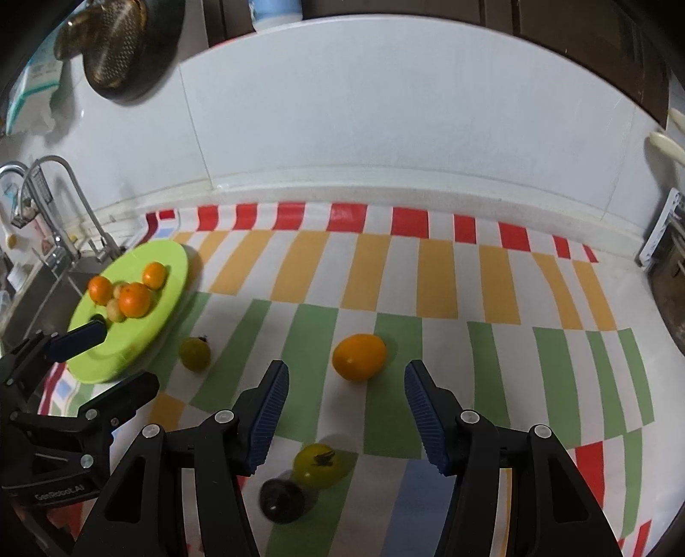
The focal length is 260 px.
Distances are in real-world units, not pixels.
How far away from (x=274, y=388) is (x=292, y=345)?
4.35 inches

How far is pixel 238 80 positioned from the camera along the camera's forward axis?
0.687 ft

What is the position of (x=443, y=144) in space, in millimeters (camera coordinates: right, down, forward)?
(108, -168, 245)

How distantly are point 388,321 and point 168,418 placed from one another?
20.4cm

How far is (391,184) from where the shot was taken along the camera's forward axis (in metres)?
0.287

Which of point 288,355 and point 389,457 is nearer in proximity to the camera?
point 389,457

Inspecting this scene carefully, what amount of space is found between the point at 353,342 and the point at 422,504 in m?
0.120

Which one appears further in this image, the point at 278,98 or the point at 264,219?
the point at 264,219

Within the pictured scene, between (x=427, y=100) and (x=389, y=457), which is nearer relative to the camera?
(x=389, y=457)

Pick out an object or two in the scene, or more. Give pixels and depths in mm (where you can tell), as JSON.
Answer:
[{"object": "tap", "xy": [72, 184]}, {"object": "checked cloth", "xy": [385, 266], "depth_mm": 258}, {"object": "white wall", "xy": [385, 128], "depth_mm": 245}]

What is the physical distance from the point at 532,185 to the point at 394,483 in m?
0.347

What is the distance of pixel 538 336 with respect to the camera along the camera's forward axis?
19.0cm

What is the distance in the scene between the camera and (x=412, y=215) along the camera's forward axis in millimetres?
295

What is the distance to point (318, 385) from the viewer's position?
0.598 ft

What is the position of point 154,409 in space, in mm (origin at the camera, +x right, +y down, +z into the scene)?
(-165, 98, 165)

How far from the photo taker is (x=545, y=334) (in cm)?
19.0

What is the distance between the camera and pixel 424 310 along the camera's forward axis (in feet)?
0.722

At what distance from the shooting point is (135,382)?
0.099m
